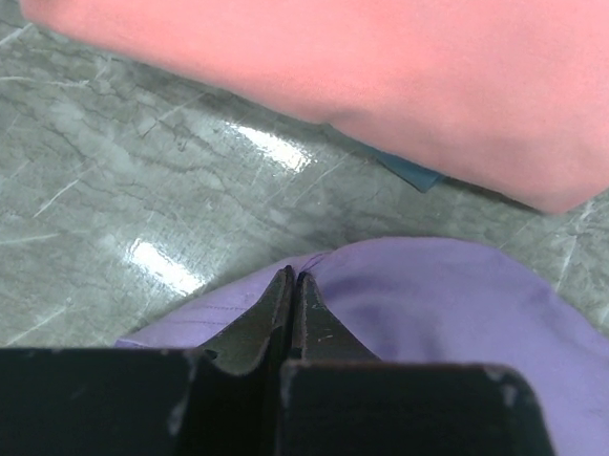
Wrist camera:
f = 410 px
From the camera's point of view, is the surface at (133, 94) or the surface at (230, 414) farther away? Answer in JSON. -> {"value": "surface at (133, 94)"}
Identify whichever of the surface at (557, 434) and the surface at (442, 83) lies farther from the camera. Answer in JSON. -> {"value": "surface at (557, 434)"}
Estimate how far the surface at (14, 89) lies from the surface at (230, 414) in the physical scene. (Unit: centimeters) Answer in JSON. -> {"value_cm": 23.3}
